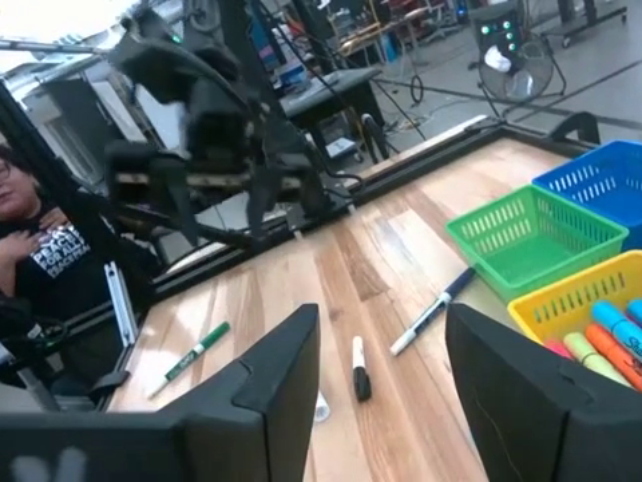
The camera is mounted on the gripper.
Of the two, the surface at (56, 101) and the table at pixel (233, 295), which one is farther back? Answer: surface at (56, 101)
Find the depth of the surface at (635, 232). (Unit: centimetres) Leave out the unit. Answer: 34.7
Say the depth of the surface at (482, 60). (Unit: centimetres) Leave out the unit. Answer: 328.1
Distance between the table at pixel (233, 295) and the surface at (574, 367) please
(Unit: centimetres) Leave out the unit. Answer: 66.5
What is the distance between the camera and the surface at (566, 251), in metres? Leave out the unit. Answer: 0.440
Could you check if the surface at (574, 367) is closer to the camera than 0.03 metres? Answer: No
